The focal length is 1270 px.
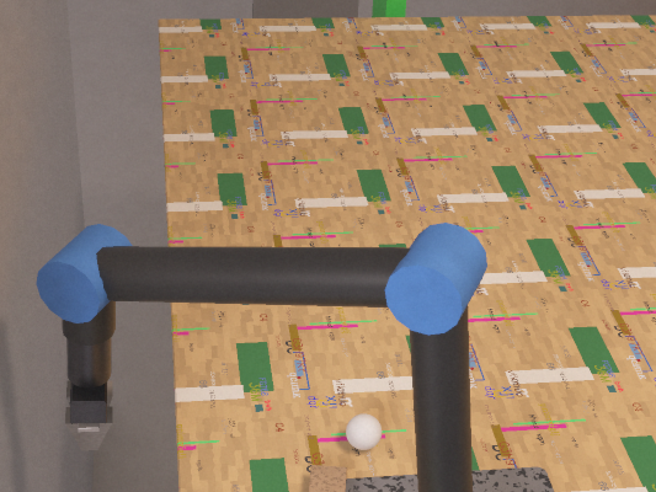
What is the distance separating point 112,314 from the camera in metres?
1.254

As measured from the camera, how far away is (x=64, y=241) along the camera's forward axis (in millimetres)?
2240

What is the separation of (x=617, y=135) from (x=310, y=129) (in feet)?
1.766

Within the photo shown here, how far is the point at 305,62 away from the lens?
2435mm

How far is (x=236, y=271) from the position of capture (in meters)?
1.140

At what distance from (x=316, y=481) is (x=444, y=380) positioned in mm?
373

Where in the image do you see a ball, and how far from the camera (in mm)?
(363, 432), 1489 mm

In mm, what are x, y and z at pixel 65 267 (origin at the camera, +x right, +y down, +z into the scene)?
(-244, 20, 1190)

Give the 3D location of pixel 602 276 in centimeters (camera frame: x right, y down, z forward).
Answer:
(40.1, 4.4, 185.2)

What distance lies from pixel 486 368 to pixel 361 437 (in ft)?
0.809

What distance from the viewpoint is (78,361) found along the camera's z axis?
127.5 cm

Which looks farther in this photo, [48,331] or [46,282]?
[48,331]

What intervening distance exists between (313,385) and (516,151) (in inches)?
28.73

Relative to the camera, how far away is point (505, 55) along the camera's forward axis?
2499mm

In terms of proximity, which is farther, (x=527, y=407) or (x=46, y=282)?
(x=527, y=407)

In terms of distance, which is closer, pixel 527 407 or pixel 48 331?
pixel 527 407

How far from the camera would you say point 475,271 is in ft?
3.538

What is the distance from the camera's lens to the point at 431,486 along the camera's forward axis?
3.863 ft
